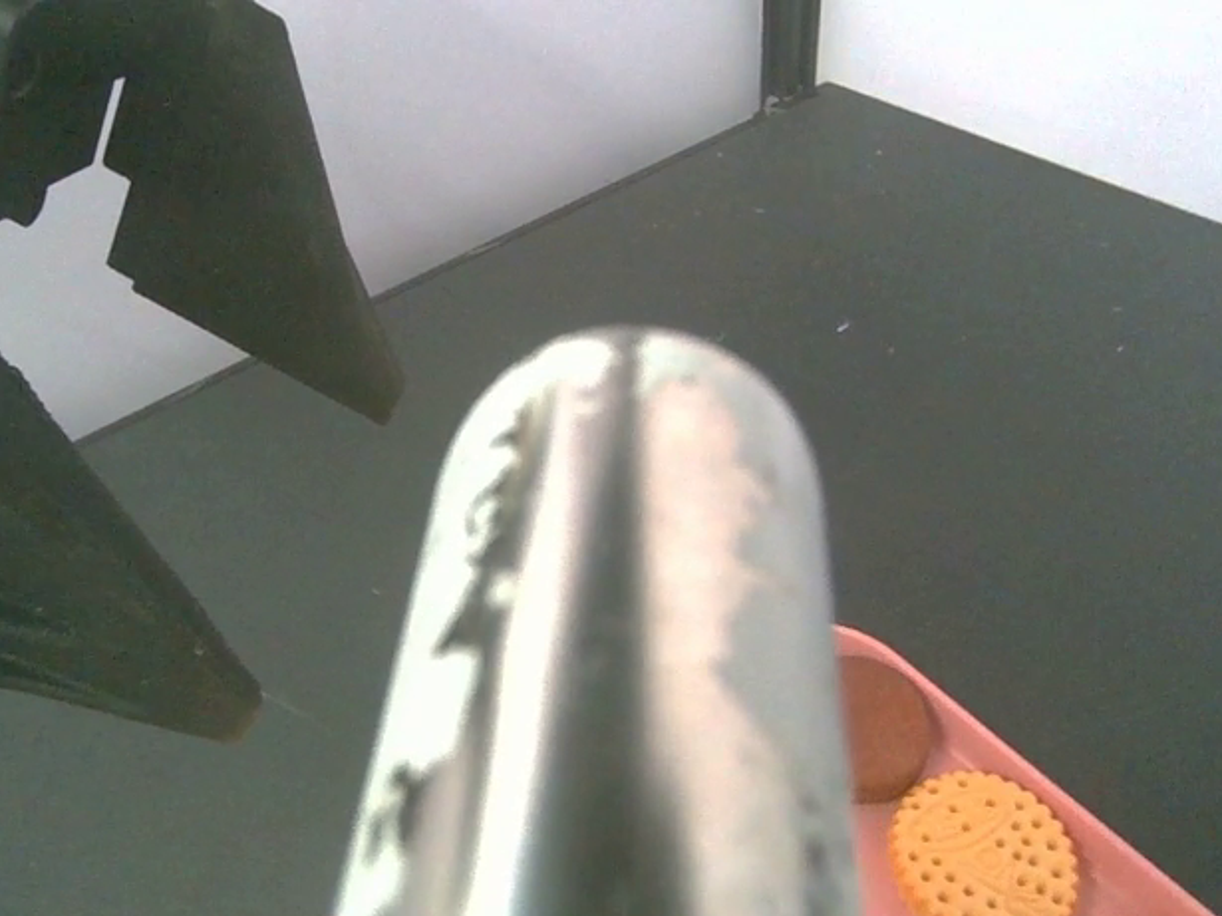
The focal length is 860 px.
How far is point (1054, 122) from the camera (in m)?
0.490
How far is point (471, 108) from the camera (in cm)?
50.4
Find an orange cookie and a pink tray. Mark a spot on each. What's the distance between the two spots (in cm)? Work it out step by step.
Orange cookie: at (982, 849), depth ≈ 23.1 cm
Pink tray: at (1129, 893), depth ≈ 22.5 cm
Difference across the image ≈ 3.7 cm
Depth difference = 23.1 - 22.5 = 0.6 cm
Straight-line distance = √(difference across the image² + depth difference²) = √(3.7² + 0.6²) = 3.7 cm
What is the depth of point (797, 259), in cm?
45.3
